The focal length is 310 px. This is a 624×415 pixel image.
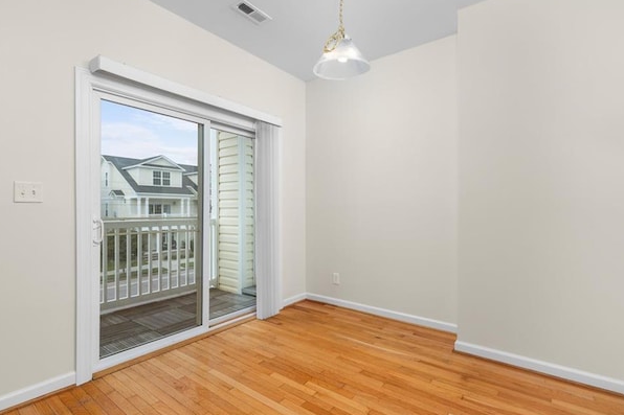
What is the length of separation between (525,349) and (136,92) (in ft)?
11.7

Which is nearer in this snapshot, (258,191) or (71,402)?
(71,402)

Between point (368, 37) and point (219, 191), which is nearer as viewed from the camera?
point (368, 37)

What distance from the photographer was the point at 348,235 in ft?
11.9

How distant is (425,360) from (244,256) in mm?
2373

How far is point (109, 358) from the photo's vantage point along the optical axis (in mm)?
2322

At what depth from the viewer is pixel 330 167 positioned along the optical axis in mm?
3797

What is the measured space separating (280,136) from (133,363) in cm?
260

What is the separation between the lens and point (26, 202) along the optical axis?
1.94 metres

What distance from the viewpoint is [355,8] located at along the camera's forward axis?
2578mm

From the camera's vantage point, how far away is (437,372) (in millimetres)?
2207

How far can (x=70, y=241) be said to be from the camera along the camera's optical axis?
2.11 m

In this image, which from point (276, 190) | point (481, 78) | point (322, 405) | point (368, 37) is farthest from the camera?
point (276, 190)

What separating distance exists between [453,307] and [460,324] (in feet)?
1.11

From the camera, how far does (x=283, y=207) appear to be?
3.76 m

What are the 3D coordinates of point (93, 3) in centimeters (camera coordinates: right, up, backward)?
(-153, 143, -222)

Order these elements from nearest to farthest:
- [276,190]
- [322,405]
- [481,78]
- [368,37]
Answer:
[322,405] → [481,78] → [368,37] → [276,190]

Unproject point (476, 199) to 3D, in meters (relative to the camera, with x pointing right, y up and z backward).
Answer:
(1.36, 0.07, -2.50)

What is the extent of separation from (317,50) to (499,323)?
3.06 meters

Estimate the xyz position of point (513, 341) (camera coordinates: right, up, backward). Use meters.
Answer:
(1.55, -1.03, -2.31)

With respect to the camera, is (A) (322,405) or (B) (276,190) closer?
(A) (322,405)

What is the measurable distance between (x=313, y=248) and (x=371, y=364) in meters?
1.81

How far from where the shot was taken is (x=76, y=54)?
7.02ft
